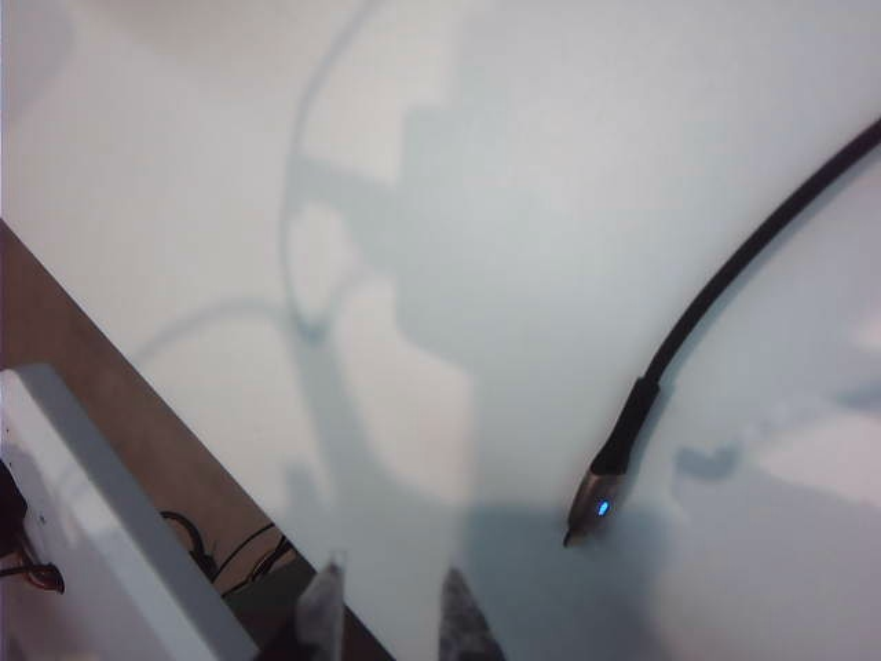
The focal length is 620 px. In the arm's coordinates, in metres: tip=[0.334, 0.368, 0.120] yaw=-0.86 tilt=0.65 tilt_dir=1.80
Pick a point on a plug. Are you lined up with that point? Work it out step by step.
Plug: at (606, 482)
Where the gripper would land if it went straight down: (593, 407)
Gap right in the image ~ 0.008 m
Gap up in the image ~ -0.016 m
Image right, in the arm's axes = (cos(yaw), sin(yaw)) = (cos(-0.86), sin(-0.86)) = (0.652, -0.758)
Image up, in the arm's axes = (-sin(yaw), cos(yaw)) = (0.758, 0.652)
Move = gap right * image right + gap up * image up = 0.008 * (0.652, -0.758) + (-0.016) * (0.758, 0.652) = (-0.007, -0.016) m
Goal = tip + move = (0.334, 0.368) + (-0.007, -0.016) = (0.327, 0.352) m
Length of the move = sqrt((-0.007)**2 + (-0.016)**2) = 0.017 m
Lined up (within 0.02 m)? 0.017 < 0.02, so yes
